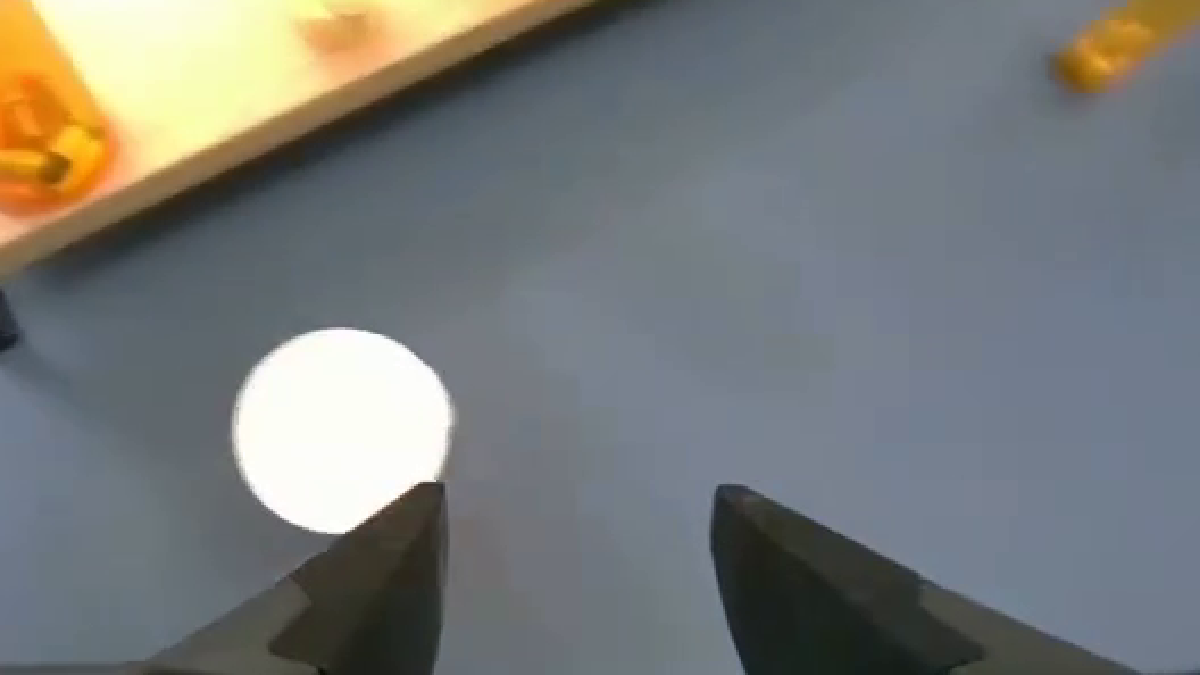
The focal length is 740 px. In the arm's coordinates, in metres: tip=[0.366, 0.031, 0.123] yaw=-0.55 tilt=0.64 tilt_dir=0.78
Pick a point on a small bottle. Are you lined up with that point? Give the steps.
Small bottle: pixel (1169, 19)
Going straight down, the gripper lands at: (483, 554)
Error right in the image ~ 0.225 m
Error up in the image ~ 0.177 m
Image right, in the arm's axes = (cos(yaw), sin(yaw)) = (cos(-0.55), sin(-0.55)) = (0.853, -0.523)
Image up, in the arm's axes = (-sin(yaw), cos(yaw)) = (0.523, 0.853)
Move = error right * image right + error up * image up = 0.225 * (0.853, -0.523) + 0.177 * (0.523, 0.853) = (0.284, 0.033) m
Target = tip + move = (0.366, 0.031) + (0.284, 0.033) = (0.650, 0.064) m
Length of the move = sqrt(0.284**2 + 0.033**2) = 0.286 m
Lined up (within 0.02 m)? 0.286 >= 0.02, so no
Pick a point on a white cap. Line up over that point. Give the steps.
White cap: pixel (344, 410)
Going straight down, the gripper lands at: (483, 554)
Error right in the image ~ -0.039 m
Error up in the image ~ 0.028 m
Image right, in the arm's axes = (cos(yaw), sin(yaw)) = (cos(-0.55), sin(-0.55)) = (0.853, -0.523)
Image up, in the arm's axes = (-sin(yaw), cos(yaw)) = (0.523, 0.853)
Move = error right * image right + error up * image up = -0.039 * (0.853, -0.523) + 0.028 * (0.523, 0.853) = (-0.019, 0.044) m
Target = tip + move = (0.366, 0.031) + (-0.019, 0.044) = (0.347, 0.075) m
Length of the move = sqrt((-0.019)**2 + 0.044**2) = 0.048 m
Lined up to begin with (within 0.02 m)? 0.048 >= 0.02, so no
